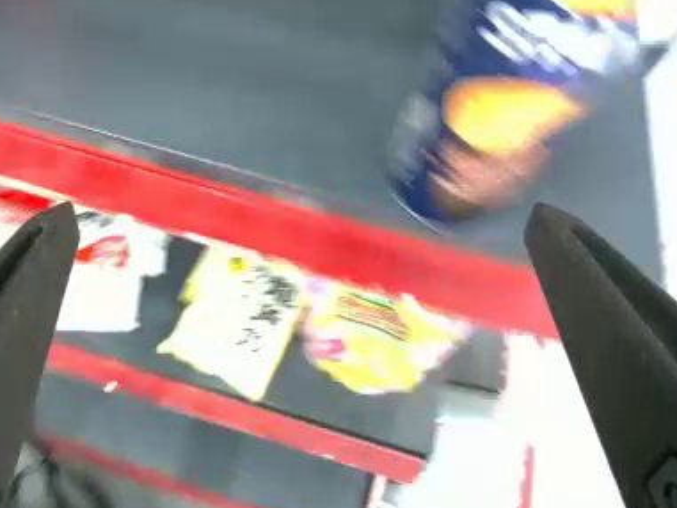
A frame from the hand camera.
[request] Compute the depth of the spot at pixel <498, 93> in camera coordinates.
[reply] Around 24.2 centimetres.
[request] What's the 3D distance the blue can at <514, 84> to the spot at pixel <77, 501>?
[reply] I'd say 109.1 centimetres.
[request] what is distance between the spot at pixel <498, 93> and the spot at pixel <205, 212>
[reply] Estimated: 16.5 centimetres.
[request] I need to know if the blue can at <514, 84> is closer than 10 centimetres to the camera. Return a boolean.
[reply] false
